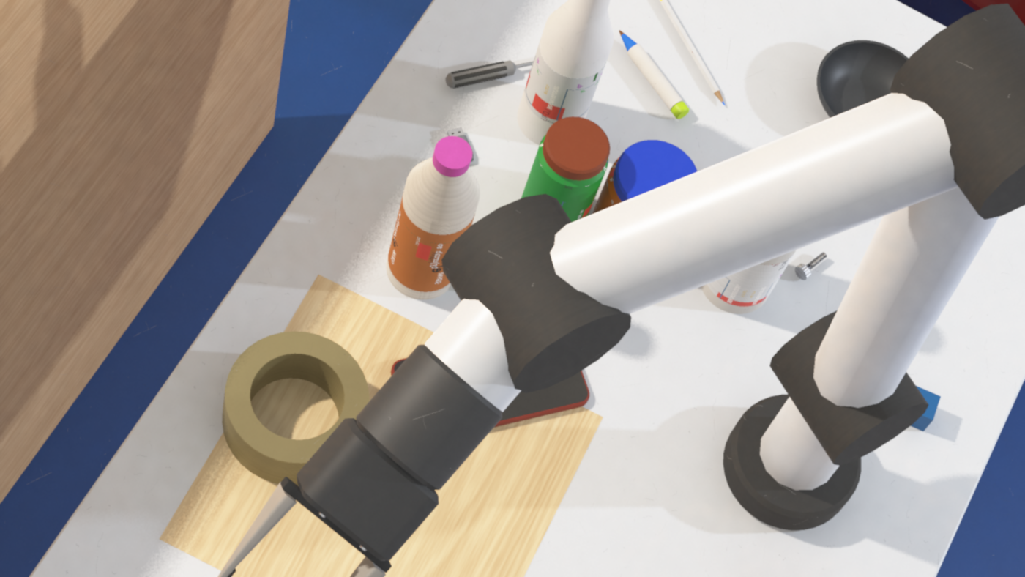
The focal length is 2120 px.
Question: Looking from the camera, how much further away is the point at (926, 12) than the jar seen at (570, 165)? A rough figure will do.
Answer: 1.4 m

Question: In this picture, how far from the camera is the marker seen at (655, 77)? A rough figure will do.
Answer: 1.9 m

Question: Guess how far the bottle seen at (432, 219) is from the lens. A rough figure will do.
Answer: 1.7 m

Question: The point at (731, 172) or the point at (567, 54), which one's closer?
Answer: The point at (731, 172)

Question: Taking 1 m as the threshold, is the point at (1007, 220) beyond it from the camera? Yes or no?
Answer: Yes

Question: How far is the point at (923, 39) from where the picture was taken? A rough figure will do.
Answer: 2.0 m

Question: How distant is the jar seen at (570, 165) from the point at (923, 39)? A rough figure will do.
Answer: 0.5 m

